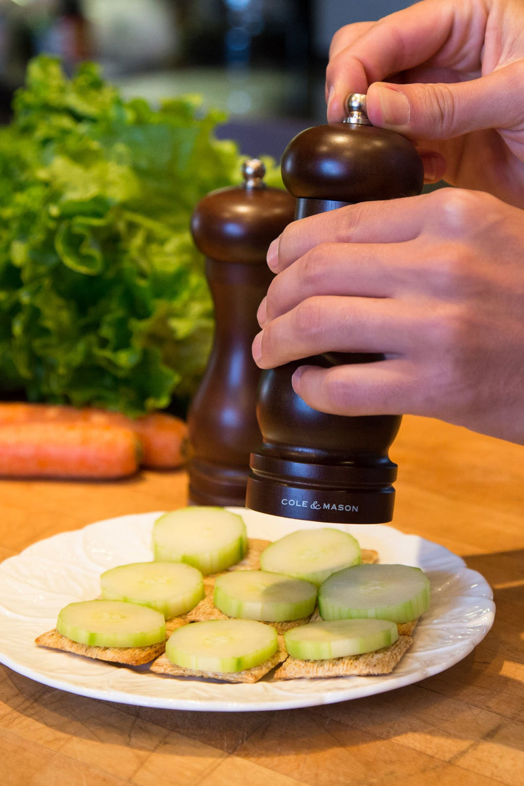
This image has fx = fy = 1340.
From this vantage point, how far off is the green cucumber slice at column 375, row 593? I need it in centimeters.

54.0 cm

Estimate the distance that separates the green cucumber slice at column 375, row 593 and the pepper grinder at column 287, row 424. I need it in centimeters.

8.2 cm

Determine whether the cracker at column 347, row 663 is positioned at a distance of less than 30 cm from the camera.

Nope

